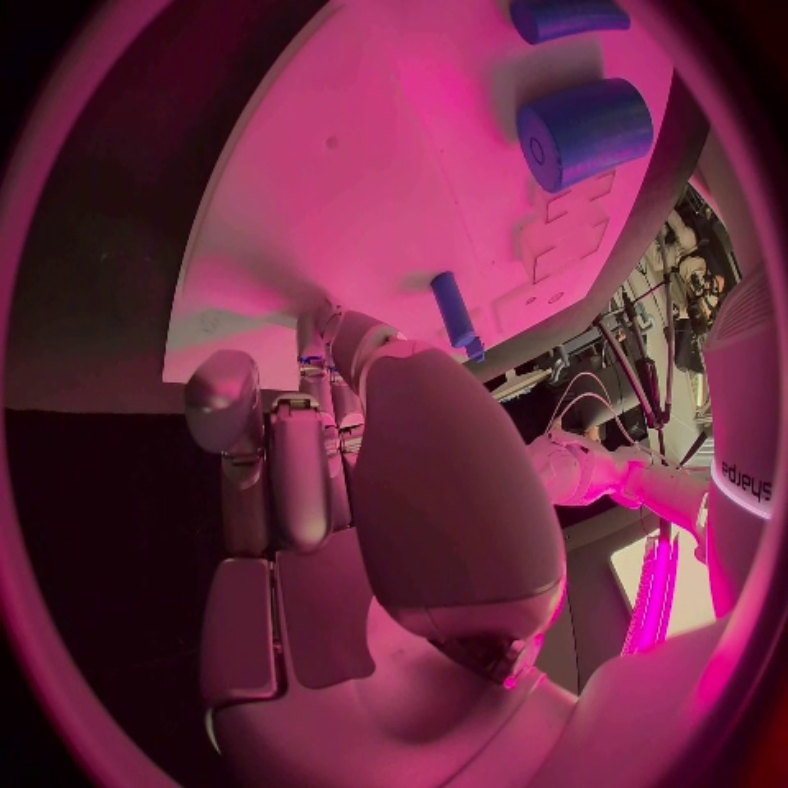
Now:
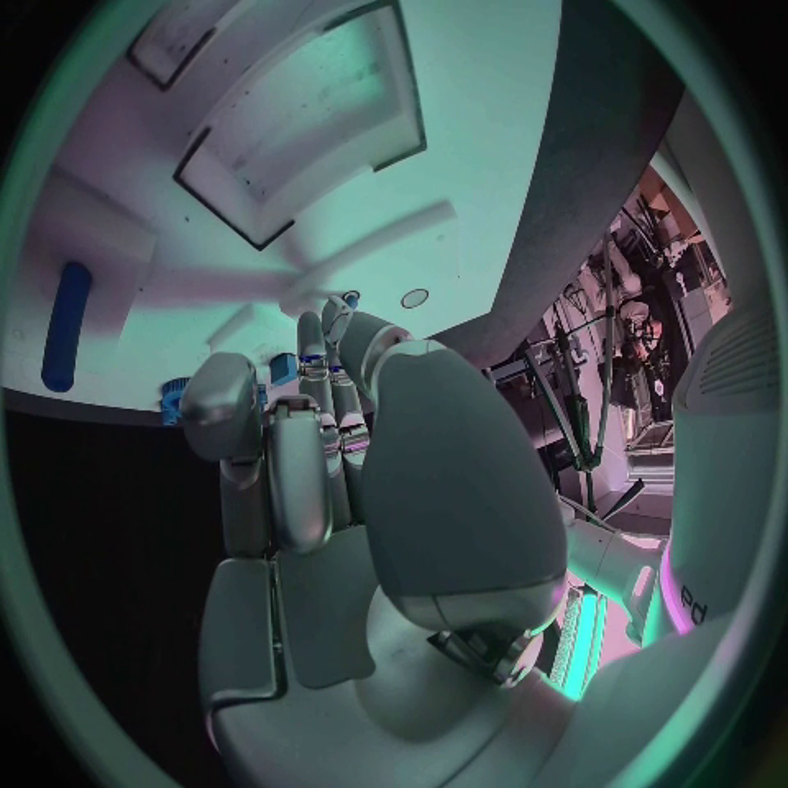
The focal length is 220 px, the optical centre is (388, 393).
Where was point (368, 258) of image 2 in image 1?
[548, 281]
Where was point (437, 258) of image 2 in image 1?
[572, 276]
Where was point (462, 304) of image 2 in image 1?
[571, 296]
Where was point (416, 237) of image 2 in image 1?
[570, 269]
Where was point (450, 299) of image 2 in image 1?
[567, 294]
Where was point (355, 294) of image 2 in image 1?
[533, 299]
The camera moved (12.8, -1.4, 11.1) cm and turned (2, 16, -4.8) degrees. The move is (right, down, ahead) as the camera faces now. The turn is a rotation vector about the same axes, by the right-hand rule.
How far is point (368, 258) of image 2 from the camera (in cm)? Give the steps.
Same point in image 1: (548, 281)
Lens distortion: too large to triangulate
Depth by eye ≈ 11.5 cm
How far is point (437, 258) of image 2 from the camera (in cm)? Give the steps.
Same point in image 1: (572, 276)
Lens distortion: too large to triangulate
Depth by eye ≈ 13.4 cm
